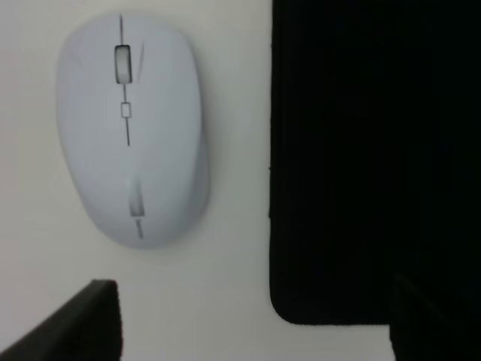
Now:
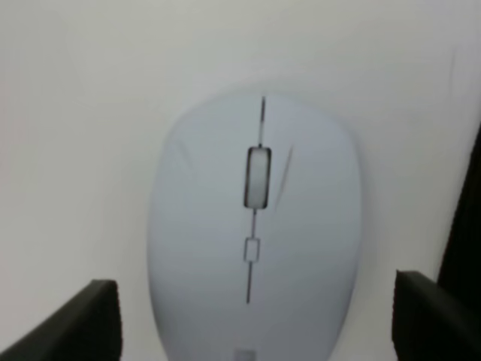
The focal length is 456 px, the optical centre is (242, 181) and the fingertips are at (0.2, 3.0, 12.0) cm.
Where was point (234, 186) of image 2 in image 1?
[107, 73]
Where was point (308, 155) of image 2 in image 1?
[154, 44]
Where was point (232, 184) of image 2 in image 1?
[106, 71]
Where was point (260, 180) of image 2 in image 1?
[124, 65]
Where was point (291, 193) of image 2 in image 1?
[147, 71]
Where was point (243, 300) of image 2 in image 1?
[126, 143]
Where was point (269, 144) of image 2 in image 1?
[127, 42]
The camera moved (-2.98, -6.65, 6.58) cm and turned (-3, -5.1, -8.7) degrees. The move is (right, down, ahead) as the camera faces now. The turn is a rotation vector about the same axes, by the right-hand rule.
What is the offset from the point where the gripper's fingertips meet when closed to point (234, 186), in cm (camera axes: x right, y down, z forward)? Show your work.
In image 1: (107, 73)
Lens distortion: small
Without the rotation = (107, 73) rotated by (3, 5.1, 8.7) degrees = (168, 34)
Disparity in y = 34 − 186 = -152 px
Pixels from centre = 34 − 181 = -147 px
Depth = (focal length × move down − pixels from centre × move ahead) / disparity = (456 × (-6.65) − (-147) × 6.58) / (-152) = (-3032.4 − (-967.26)) / (-152) = -2065.14 / (-152) = 13.6 cm
Right of the camera = (x − centre x) × depth / focal length = (234 − 242) × 13.6 / 456 = -0.2 cm
Down from the camera = (y − centre y) × depth / focal length = (186 − 181) × 13.6 / 456 = 0.1 cm
Offset = (right, down, depth) − fingertips = (-0.2, 0.1, 13.6) − (0.2, 3.0, 12.0) = (-0.4, -2.9, 1.6) cm
If I closed now, would that point be between the fingertips? no
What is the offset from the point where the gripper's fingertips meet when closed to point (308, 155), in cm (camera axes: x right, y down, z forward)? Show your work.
In image 1: (154, 44)
Lens distortion: small
Without the rotation = (154, 44) rotated by (3, 5.1, 8.7) degrees = (218, 10)
Disparity in y = 10 − 155 = -145 px
Pixels from centre = 10 − 181 = -171 px
Depth = (focal length × move down − pixels from centre × move ahead) / disparity = (456 × (-6.65) − (-171) × 6.58) / (-145) = (-3032.4 − (-1125.18)) / (-145) = -1907.22 / (-145) = 13.2 cm
Right of the camera = (x − centre x) × depth / focal length = (308 − 242) × 13.2 / 456 = 1.9 cm
Down from the camera = (y − centre y) × depth / focal length = (155 − 181) × 13.2 / 456 = -0.8 cm
Offset = (right, down, depth) − fingertips = (1.9, -0.8, 13.2) − (0.2, 3.0, 12.0) = (1.7, -3.8, 1.2) cm
If I closed now, would that point be between the fingertips? no
